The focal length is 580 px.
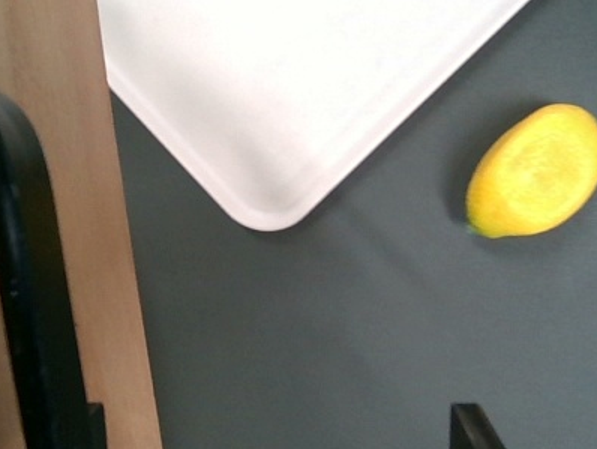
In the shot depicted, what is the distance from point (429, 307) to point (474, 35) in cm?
16.6

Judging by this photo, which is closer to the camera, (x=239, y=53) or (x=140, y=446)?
(x=140, y=446)

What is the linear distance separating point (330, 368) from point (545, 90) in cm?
21.8

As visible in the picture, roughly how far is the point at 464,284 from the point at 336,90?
14.3 cm

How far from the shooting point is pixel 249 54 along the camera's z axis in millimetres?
357

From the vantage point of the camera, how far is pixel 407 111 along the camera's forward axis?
344 millimetres

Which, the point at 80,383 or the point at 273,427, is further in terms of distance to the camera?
the point at 273,427

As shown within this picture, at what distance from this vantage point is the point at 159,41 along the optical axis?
36.7 cm

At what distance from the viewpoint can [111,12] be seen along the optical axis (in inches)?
14.56

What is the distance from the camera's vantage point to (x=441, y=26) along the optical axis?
0.331 m

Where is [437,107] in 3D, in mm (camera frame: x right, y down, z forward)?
(83, -70, 341)

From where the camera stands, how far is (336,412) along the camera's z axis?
38.8 centimetres

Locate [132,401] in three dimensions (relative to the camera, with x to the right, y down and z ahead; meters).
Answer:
(-0.057, 0.061, 0.201)

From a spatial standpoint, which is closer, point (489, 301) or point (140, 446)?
point (140, 446)

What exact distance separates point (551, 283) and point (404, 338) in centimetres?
9.6

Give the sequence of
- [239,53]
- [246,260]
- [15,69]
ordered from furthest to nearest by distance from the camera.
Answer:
[246,260]
[239,53]
[15,69]

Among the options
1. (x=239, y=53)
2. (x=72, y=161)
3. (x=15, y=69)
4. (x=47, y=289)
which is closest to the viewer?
(x=47, y=289)

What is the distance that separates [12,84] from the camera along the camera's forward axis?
0.520 feet

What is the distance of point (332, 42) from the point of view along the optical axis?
34.6 centimetres

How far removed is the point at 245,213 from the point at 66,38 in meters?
0.198

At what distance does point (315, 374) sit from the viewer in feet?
1.267

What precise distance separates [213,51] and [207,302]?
164mm

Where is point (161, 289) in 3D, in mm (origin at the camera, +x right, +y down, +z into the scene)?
(-94, 44, 398)
